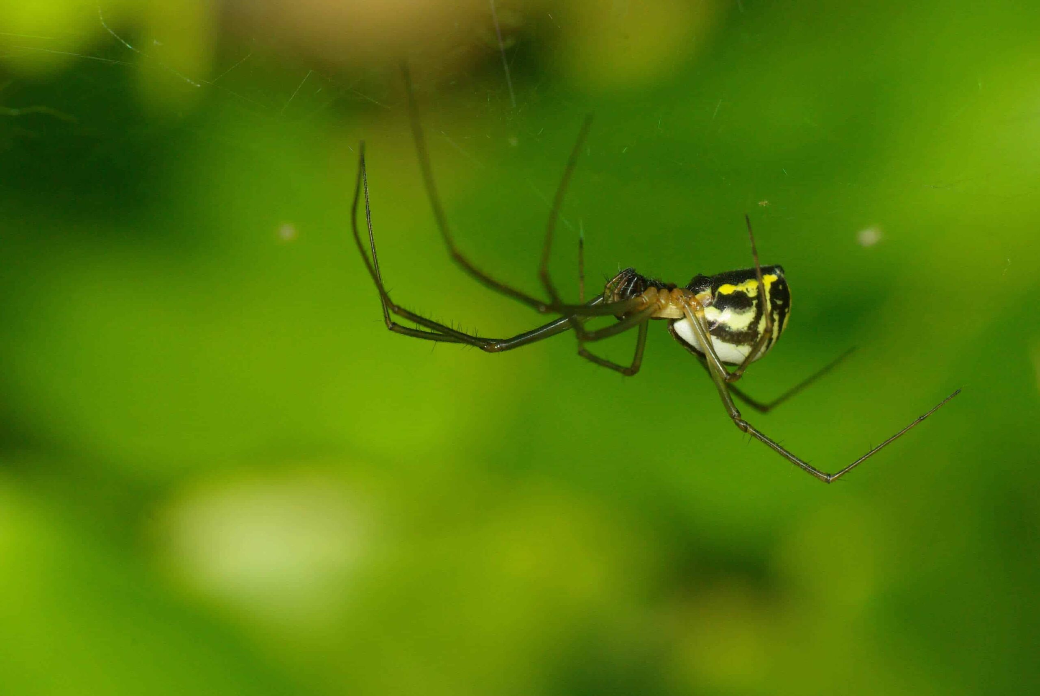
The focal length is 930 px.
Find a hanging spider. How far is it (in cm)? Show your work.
Location: (634, 303)
Opposite edges: (352, 212), (934, 411)
Apparent span = sqrt((934 - 352)^2 + (411 - 212)^2) = 615 px
Physical span: about 4.0 cm
Distance = focal length * physical span / apparent span = 930 * 4.0 / 615 = 6.0 cm
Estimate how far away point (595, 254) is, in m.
0.066
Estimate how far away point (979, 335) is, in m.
0.062
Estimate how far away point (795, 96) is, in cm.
5.8
